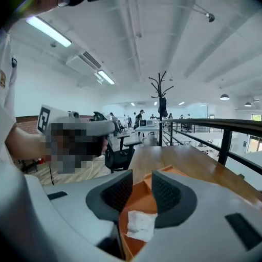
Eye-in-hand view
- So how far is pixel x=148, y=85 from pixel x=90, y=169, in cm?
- Around 554.6cm
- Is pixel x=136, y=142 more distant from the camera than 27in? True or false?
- True
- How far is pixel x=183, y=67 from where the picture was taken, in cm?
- Around 306.2cm
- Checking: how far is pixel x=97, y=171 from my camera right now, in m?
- Around 1.649m
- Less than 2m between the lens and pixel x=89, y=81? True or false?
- False
